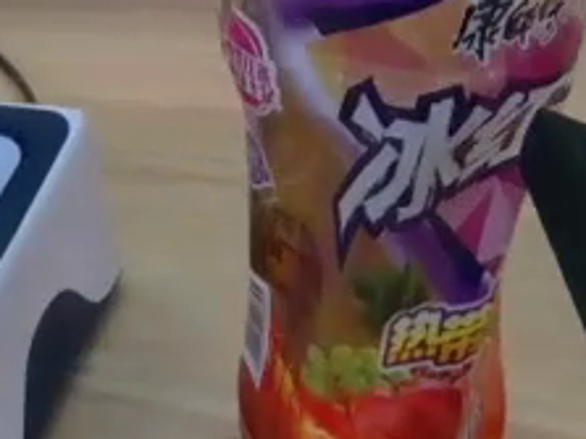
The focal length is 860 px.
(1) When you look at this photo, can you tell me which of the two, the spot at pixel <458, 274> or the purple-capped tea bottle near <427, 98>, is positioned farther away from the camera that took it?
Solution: the spot at pixel <458, 274>
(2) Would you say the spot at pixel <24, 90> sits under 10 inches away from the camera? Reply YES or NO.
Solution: NO
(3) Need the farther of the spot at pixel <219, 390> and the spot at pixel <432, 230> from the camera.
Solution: the spot at pixel <219, 390>
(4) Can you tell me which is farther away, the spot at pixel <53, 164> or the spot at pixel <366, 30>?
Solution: the spot at pixel <53, 164>
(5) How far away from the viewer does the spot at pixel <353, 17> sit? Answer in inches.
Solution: around 4.9 inches
